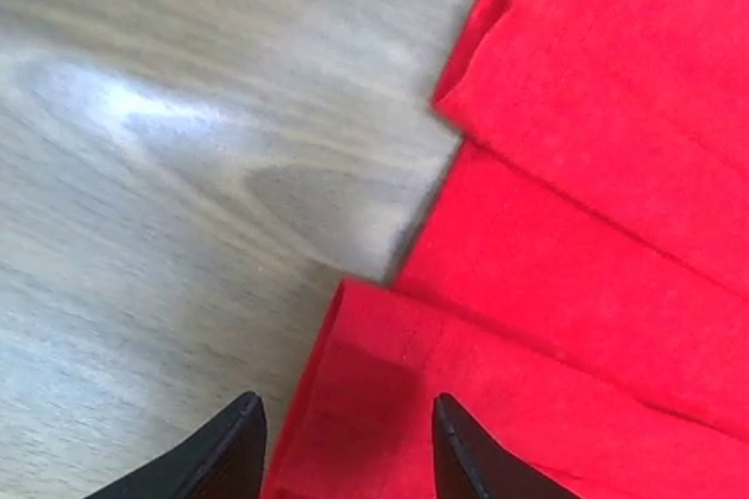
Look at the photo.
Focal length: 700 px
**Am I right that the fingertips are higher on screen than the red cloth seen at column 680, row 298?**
no

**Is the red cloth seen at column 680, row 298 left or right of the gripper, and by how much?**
right 8.4 cm

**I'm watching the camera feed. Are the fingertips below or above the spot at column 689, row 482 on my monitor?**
above

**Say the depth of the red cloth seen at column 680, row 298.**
17.5 cm

